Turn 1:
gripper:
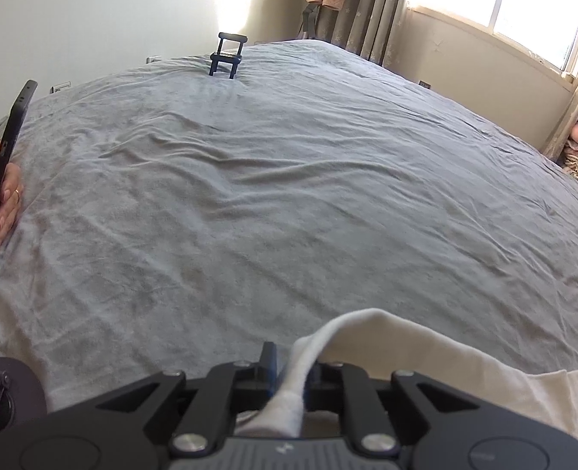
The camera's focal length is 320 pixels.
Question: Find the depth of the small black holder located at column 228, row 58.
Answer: about 704 mm

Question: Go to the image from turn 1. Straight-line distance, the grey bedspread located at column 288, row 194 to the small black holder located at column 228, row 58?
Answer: about 547 mm

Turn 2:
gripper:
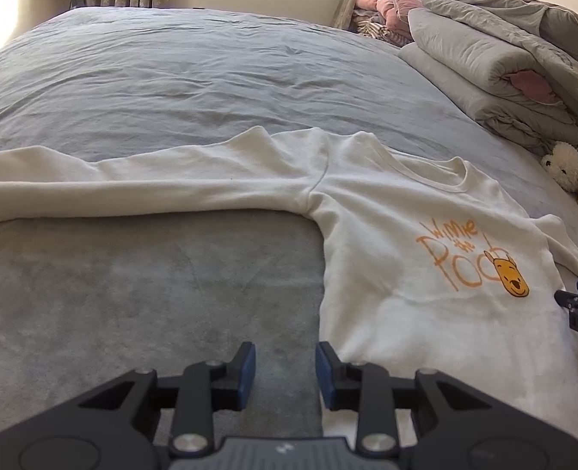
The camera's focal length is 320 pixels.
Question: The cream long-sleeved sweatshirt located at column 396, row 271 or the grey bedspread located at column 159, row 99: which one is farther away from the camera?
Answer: the grey bedspread

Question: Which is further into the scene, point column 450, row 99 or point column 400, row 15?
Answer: point column 400, row 15

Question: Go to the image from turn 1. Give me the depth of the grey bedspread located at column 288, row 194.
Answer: about 358 mm

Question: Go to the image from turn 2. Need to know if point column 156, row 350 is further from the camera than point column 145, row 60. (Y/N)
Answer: N

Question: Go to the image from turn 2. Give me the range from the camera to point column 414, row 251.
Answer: about 253 mm

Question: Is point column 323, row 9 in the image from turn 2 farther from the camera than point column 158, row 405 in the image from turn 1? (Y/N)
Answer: Y

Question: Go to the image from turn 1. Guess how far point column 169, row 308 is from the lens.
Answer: about 224 mm

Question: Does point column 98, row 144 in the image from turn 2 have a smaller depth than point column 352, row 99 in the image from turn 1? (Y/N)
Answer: Y

